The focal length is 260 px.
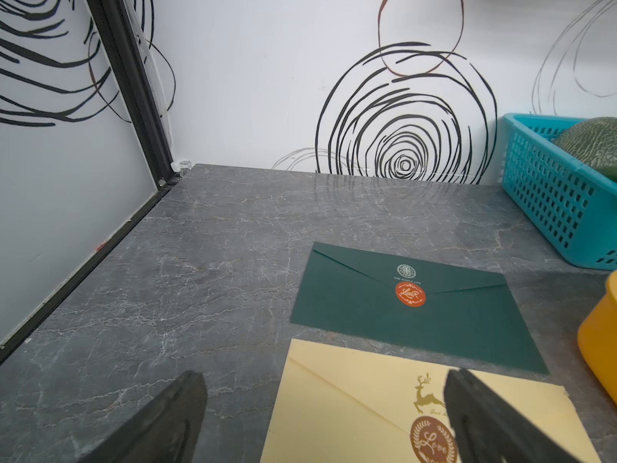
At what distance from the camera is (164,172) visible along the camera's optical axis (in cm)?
44.9

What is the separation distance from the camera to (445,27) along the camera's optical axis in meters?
0.343

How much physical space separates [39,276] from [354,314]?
0.327m

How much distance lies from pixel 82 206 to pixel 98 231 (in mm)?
34

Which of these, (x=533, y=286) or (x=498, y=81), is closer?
(x=533, y=286)

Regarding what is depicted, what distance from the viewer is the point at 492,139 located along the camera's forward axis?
1.341 ft

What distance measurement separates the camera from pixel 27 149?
0.292 meters

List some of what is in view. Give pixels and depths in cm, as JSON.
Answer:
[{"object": "bench", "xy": [196, 261], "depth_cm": 28.5}]

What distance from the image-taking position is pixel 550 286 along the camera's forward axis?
0.863 feet

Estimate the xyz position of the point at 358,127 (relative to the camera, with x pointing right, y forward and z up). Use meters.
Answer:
(0.082, 0.418, 0.158)

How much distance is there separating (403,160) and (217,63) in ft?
1.063

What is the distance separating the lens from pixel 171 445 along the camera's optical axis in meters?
0.082

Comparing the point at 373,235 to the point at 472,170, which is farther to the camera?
the point at 472,170

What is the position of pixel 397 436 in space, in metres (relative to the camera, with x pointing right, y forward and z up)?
(0.059, 0.167, -0.127)

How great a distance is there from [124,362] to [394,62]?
1.473 ft

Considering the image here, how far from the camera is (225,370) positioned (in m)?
0.200

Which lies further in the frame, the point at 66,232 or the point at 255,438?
the point at 66,232

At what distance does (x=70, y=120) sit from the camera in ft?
1.101
